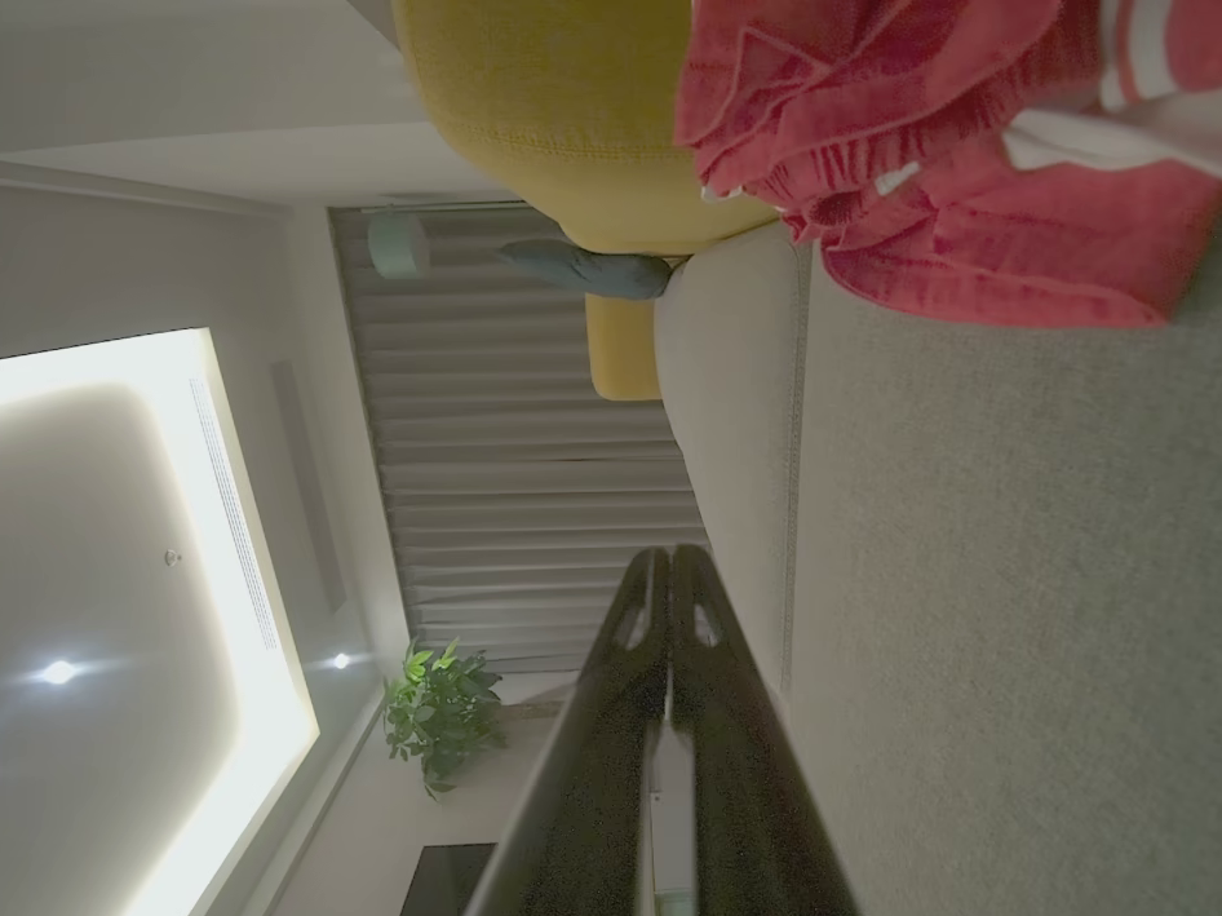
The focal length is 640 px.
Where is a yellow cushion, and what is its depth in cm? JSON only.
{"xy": [561, 118], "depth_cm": 48.4}
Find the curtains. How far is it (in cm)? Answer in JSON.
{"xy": [522, 452], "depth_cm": 400.4}
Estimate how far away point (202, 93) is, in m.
1.585
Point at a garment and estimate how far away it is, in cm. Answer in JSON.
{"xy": [1000, 247], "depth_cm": 16.1}
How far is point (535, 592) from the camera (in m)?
4.336
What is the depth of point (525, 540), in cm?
420.1
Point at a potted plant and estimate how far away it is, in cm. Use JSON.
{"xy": [439, 717], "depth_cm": 358.0}
